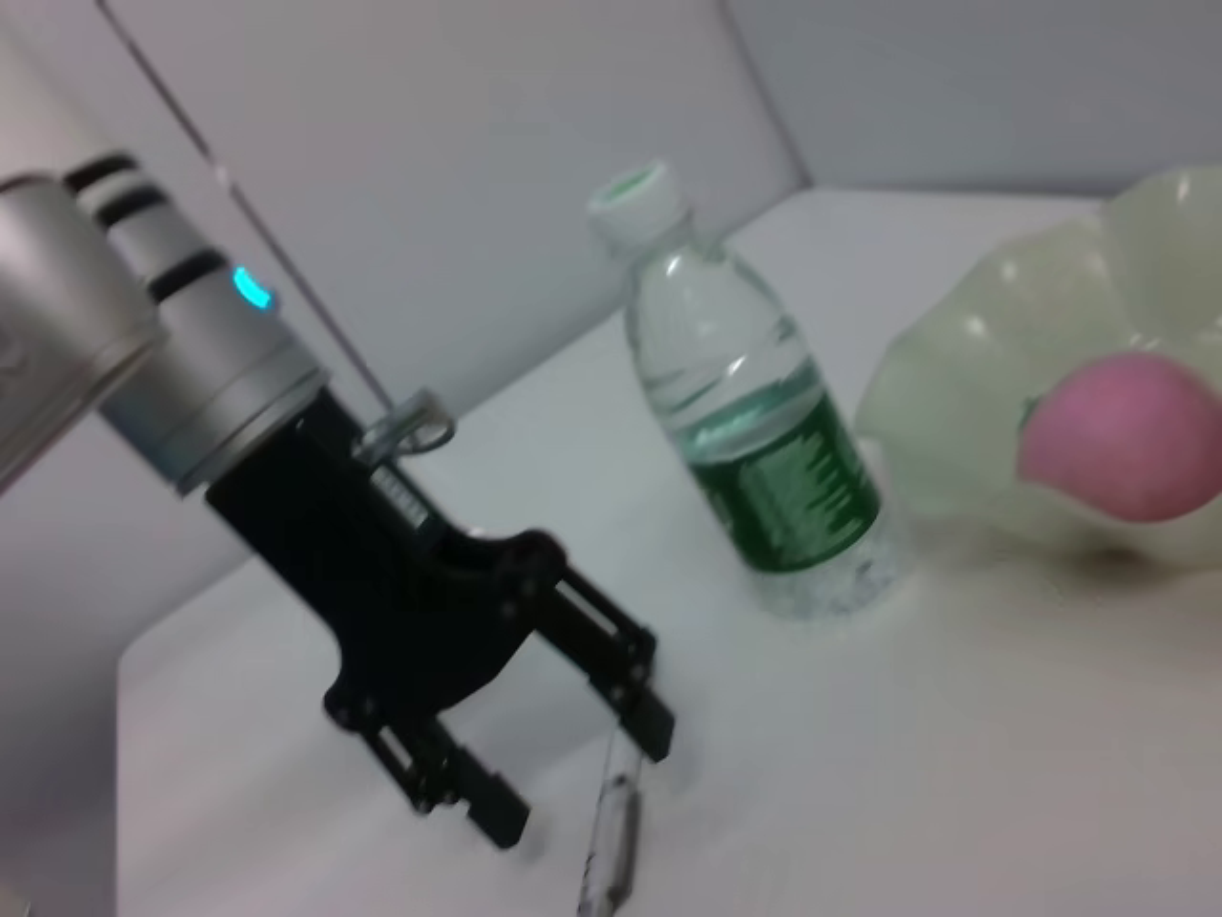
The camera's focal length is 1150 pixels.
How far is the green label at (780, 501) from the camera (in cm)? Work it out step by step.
Physical size ≈ 5.3 cm
Endpoints: (727, 528), (860, 461)
Size in pixels = sqrt((860 - 727)^2 + (528 - 461)^2) = 149 px
Distance = focal length * physical size / size in pixels = 1150 * 5.3 / 149 = 40.9 cm
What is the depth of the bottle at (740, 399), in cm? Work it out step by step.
Physical size ≈ 17.7 cm
Endpoints: (628, 176), (846, 611)
Size in pixels = sqrt((846 - 628)^2 + (611 - 176)^2) = 487 px
Distance = focal length * physical size / size in pixels = 1150 * 17.7 / 487 = 41.8 cm
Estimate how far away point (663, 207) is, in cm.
37.3
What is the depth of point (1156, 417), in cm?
35.5
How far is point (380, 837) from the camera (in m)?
0.460
